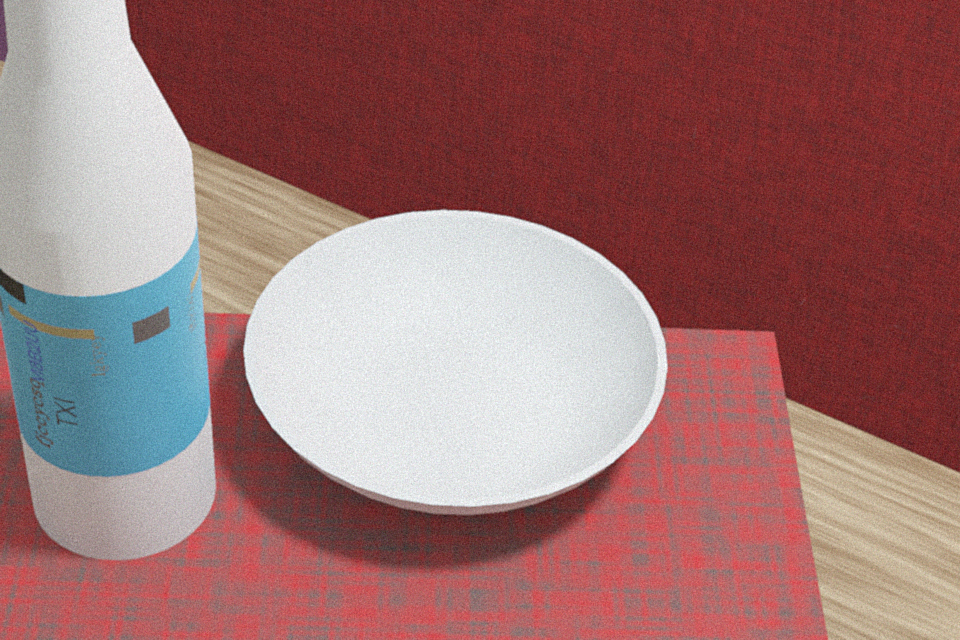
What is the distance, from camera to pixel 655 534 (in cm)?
60.4

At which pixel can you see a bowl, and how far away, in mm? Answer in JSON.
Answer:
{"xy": [455, 361], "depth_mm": 653}

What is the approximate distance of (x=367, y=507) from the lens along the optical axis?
606 millimetres

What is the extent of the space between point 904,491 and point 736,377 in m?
0.07

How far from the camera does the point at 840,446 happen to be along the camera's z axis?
638 mm

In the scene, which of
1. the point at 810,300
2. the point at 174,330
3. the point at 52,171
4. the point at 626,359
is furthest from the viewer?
the point at 810,300

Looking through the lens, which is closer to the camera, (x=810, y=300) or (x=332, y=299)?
(x=332, y=299)

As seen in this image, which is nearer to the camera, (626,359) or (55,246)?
(55,246)

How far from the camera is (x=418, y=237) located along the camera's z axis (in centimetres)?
66.6

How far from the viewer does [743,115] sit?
103.6cm

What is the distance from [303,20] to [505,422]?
1.978 feet

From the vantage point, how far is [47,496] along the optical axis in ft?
1.88

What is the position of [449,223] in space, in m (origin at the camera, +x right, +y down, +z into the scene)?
(-0.011, -0.035, 0.666)

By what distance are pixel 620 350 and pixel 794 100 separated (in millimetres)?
415

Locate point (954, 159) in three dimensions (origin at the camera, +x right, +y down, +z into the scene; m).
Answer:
(0.256, -0.086, 0.979)

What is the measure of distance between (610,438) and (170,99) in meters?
0.76

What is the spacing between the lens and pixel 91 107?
0.48 m

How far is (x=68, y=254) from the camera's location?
49.5 cm
